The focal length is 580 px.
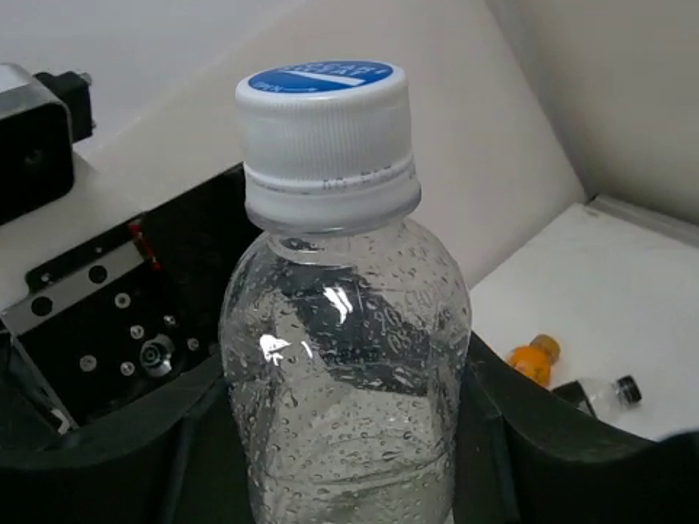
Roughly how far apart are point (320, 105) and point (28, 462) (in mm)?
60

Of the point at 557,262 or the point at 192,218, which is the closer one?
the point at 192,218

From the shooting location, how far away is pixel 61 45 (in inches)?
29.31

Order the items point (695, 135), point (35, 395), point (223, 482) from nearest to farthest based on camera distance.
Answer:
point (223, 482)
point (35, 395)
point (695, 135)

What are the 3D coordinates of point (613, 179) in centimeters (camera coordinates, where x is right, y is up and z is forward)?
(46.3, 14.5, 97.8)

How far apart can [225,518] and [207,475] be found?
1.5cm

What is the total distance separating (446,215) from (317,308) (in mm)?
898

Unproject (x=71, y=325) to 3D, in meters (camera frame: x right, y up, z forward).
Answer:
(-0.089, -0.020, 0.187)

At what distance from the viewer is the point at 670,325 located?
725mm

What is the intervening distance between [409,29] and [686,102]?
0.41 meters

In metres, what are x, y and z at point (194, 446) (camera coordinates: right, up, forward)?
(-0.022, -0.026, 0.084)

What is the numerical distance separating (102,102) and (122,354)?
2.228ft

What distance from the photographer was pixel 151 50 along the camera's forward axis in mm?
775

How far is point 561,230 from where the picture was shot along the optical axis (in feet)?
3.24

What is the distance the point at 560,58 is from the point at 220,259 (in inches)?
32.82

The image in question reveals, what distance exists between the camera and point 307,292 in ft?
0.33

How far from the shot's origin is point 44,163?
18.0 cm

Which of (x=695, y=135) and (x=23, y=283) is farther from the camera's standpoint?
(x=695, y=135)

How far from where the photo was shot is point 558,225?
997mm

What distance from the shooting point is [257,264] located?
0.11m

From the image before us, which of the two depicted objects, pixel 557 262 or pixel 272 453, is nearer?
pixel 272 453

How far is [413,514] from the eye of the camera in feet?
0.36

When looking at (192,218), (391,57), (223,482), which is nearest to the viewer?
(223,482)
